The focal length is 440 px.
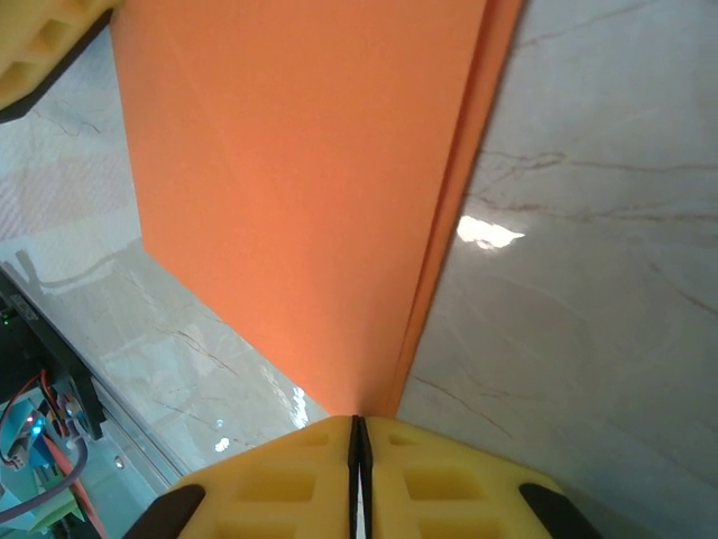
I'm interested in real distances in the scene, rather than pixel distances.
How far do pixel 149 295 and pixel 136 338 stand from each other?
4.1 cm

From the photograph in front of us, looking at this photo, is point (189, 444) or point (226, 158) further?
point (189, 444)

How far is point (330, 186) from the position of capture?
73 mm

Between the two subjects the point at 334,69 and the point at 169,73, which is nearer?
the point at 334,69

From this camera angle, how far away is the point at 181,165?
105mm

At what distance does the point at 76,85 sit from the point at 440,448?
5.41 inches

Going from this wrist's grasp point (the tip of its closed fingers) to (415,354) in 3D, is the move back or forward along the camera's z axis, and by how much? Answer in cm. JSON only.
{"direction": "back", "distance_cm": 1.8}

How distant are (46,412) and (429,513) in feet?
1.38

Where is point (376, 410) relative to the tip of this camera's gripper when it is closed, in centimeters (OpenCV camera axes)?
(0.3, -0.7, -0.5)

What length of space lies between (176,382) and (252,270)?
3.66 inches

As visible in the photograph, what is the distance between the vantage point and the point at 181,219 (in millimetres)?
115

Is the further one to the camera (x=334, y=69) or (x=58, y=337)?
(x=58, y=337)

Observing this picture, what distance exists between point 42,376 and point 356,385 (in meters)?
0.34

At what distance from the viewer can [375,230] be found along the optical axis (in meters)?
0.07

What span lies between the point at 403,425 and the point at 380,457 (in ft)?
0.04

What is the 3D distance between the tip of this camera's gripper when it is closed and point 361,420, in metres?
0.01

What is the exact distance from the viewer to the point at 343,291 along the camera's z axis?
0.267ft

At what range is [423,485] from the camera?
70 millimetres

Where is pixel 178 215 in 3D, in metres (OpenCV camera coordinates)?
(-0.046, -0.015, 0.115)

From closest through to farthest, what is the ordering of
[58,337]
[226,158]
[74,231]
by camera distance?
[226,158]
[74,231]
[58,337]

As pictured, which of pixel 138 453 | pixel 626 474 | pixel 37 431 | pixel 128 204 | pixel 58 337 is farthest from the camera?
pixel 37 431

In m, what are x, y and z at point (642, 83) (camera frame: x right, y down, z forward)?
(0.027, -0.018, 0.041)

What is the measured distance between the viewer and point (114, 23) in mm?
100

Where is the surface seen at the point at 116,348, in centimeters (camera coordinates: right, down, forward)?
(-11.5, 3.8, 21.3)

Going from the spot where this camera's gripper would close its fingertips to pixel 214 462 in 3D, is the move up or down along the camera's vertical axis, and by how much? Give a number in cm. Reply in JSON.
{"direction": "down", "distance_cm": 4.1}

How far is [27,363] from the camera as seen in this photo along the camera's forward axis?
32.2cm

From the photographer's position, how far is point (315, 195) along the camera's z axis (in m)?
0.08
